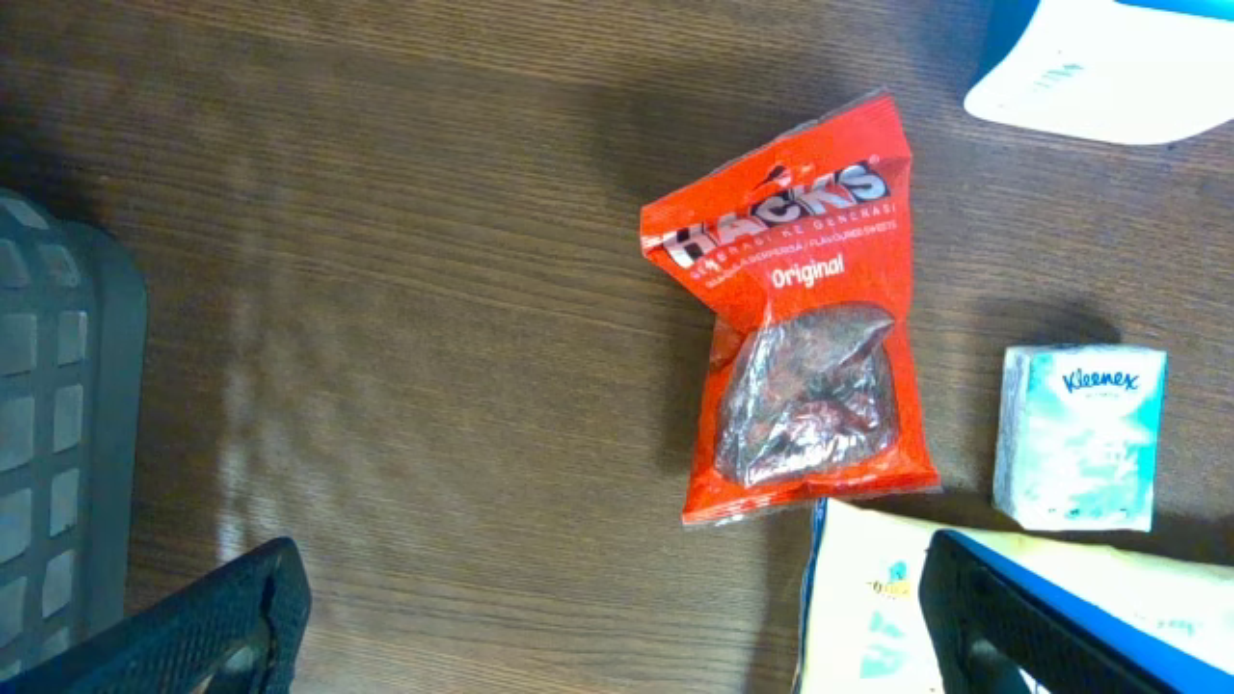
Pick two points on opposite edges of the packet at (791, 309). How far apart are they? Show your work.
Physical size: about 14.2 cm
Edge pixels: (767, 144), (820, 495)
Size in pixels = sqrt((820 - 767)^2 + (495 - 144)^2) = 355 px
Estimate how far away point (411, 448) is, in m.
0.298
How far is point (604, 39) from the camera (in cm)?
27.0
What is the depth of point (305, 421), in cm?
29.9
